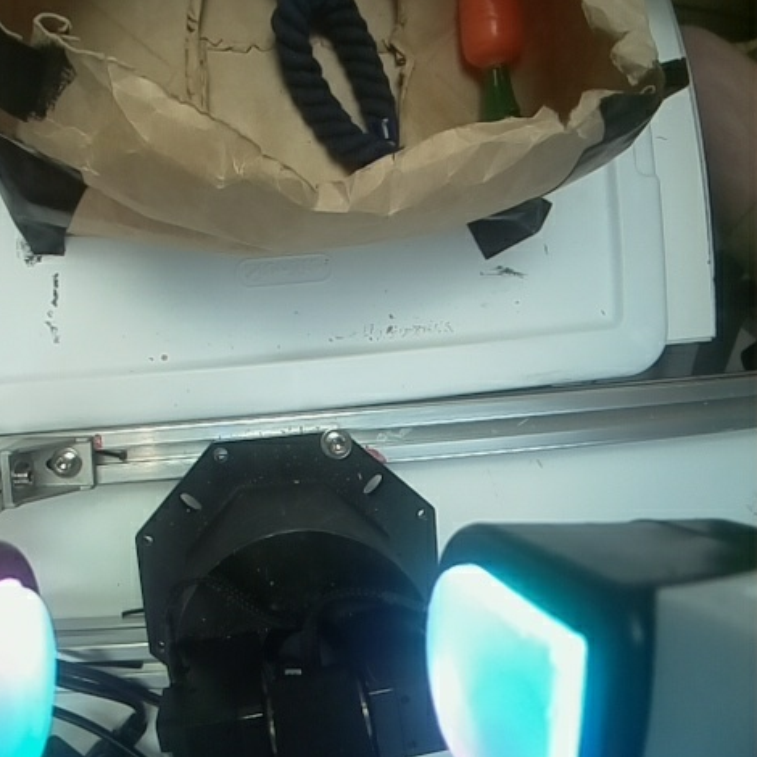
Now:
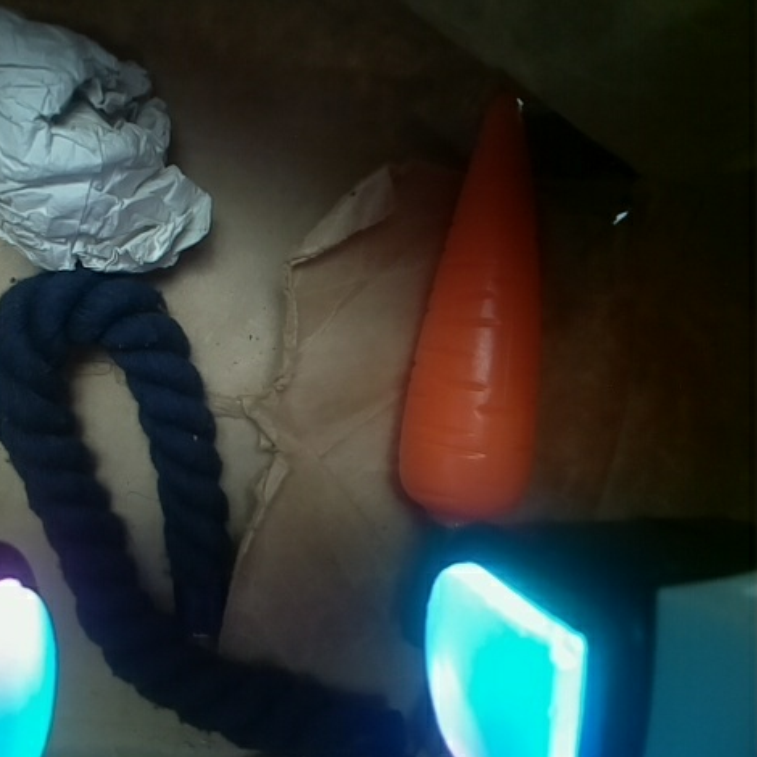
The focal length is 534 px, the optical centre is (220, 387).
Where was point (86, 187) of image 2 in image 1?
out of view
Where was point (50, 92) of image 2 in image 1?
out of view
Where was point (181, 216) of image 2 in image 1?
out of view
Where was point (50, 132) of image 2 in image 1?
out of view
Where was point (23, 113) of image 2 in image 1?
out of view
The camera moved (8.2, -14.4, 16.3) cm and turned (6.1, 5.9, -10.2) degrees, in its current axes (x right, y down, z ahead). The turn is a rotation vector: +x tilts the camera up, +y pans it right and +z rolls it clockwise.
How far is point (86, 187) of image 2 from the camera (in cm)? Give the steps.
Match in image 1: out of view, so can't triangulate
Estimated depth ≈ 9.6 cm
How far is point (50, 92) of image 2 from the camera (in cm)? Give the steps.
Match in image 1: out of view, so can't triangulate
Estimated depth ≈ 8.9 cm
